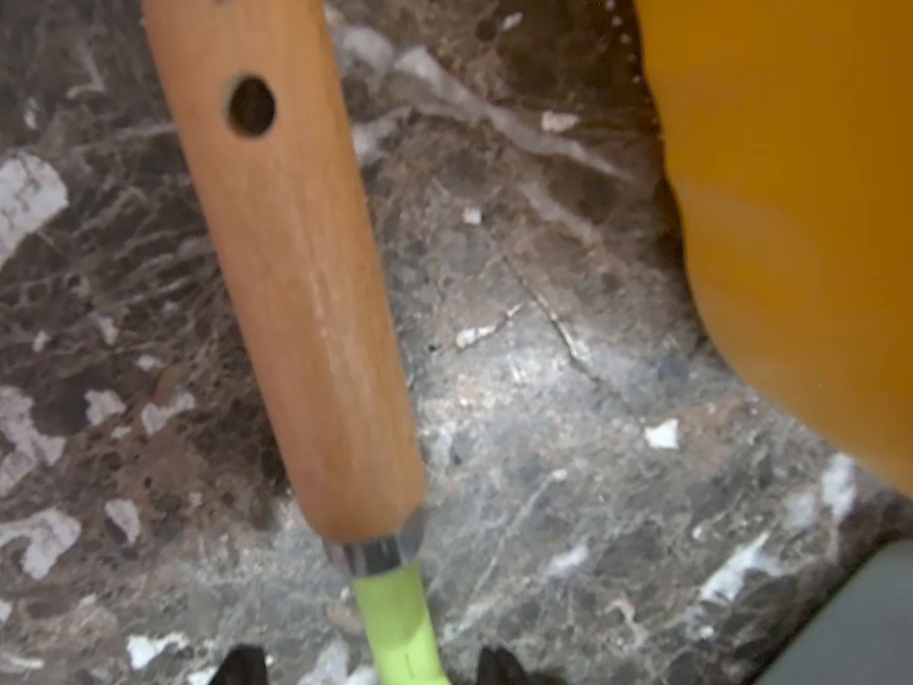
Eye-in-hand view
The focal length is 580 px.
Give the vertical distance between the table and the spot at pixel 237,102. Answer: 2.3 centimeters.
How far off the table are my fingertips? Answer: 2.8 centimeters.
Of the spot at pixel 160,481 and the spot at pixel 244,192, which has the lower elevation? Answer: The spot at pixel 160,481.
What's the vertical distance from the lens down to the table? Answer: 10.1 centimeters.
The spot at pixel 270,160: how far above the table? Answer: 2.4 centimeters.
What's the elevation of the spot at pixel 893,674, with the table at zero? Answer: 2.0 centimeters.
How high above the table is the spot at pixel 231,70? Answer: 2.4 centimeters.
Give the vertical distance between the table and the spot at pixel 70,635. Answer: 0.0 centimeters.
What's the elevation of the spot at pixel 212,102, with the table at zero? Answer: 2.3 centimeters.
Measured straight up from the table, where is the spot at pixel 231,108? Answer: 2.3 centimeters.
